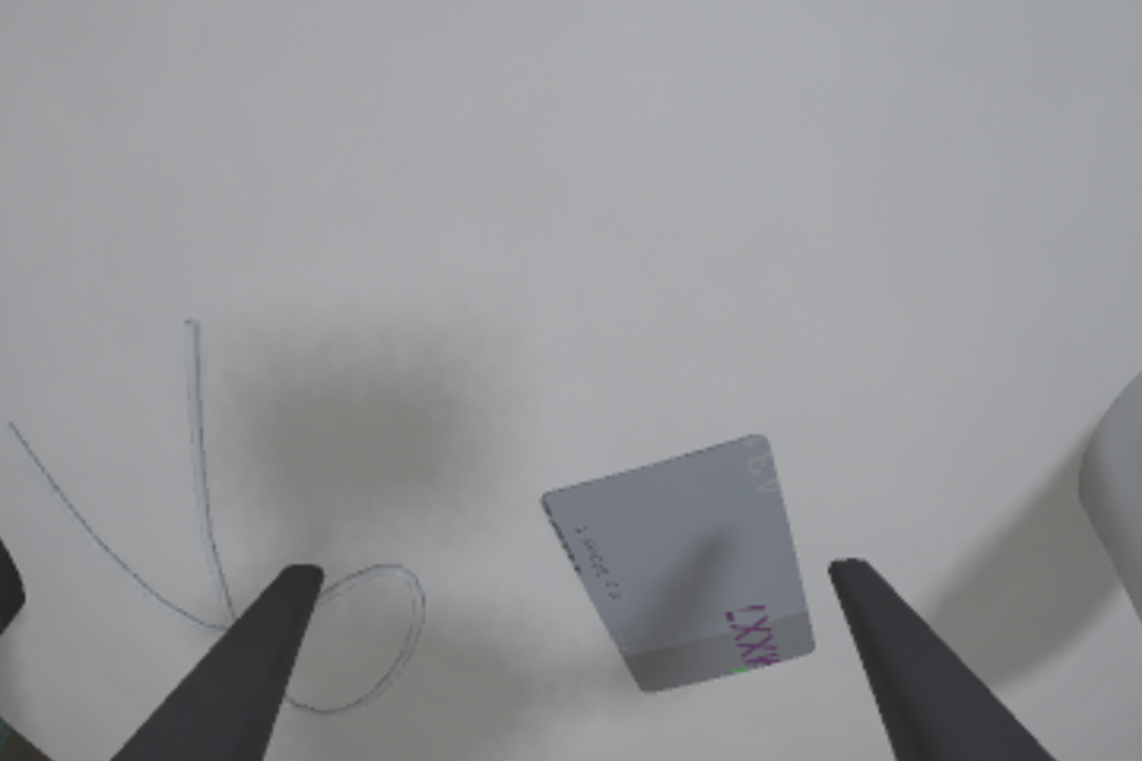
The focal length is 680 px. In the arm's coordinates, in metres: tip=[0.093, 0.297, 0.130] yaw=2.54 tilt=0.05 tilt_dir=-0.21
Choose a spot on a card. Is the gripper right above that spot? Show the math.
Card: at (689, 562)
Where the gripper would land: (583, 438)
Error right in the picture: about 0.026 m
Error up in the picture: about -0.038 m
Picture right, in the arm's axes = (cos(yaw), sin(yaw)) = (cos(2.54), sin(2.54)) = (-0.824, 0.566)
Picture up, in the arm's axes = (-sin(yaw), cos(yaw)) = (-0.566, -0.824)
Move = error right * picture right + error up * picture up = 0.026 * (-0.824, 0.566) + (-0.038) * (-0.566, -0.824) = (0.000, 0.046) m
New position = tip + move = (0.093, 0.297) + (0.000, 0.046) = (0.093, 0.343) m
Length of the move = sqrt(0.000^2 + 0.046^2) = 0.046 m
Lined up (within 0.02 m)? 0.046 >= 0.02, so no
